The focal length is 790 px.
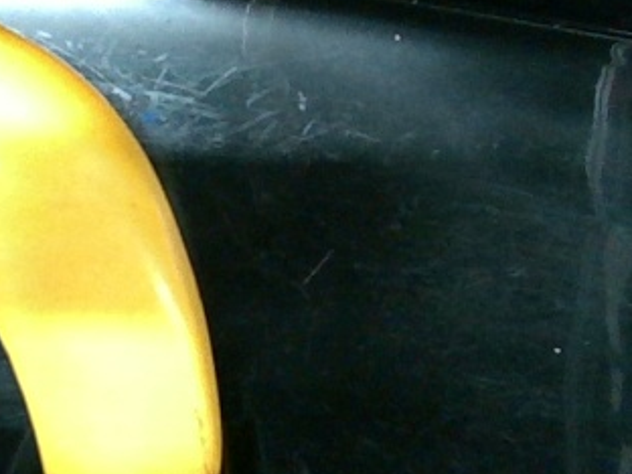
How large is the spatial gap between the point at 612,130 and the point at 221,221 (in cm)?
8.8

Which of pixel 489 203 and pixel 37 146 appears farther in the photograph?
pixel 489 203

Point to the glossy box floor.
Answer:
[452, 286]

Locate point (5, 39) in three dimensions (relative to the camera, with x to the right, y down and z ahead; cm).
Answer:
(-5.1, -3.2, 12.1)

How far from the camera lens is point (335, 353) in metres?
0.18

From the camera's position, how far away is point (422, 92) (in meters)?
0.17

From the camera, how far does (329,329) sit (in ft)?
0.59

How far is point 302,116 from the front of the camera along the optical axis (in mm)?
168

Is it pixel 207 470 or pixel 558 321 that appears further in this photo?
pixel 558 321

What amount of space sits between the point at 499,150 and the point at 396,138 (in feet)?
0.08

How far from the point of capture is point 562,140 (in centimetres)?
18.0

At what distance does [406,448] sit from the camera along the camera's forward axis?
7.40 inches

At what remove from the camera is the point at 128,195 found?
4.87 inches

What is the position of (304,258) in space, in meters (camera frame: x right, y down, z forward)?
(-0.003, 0.004, 0.175)

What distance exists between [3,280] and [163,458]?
3.9cm

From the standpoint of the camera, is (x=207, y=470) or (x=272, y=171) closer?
(x=207, y=470)

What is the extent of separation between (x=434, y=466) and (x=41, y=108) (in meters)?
0.12

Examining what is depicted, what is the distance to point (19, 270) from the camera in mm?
121

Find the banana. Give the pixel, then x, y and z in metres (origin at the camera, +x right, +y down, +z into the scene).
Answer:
(69, 264), at (-0.039, 0.004, 0.121)
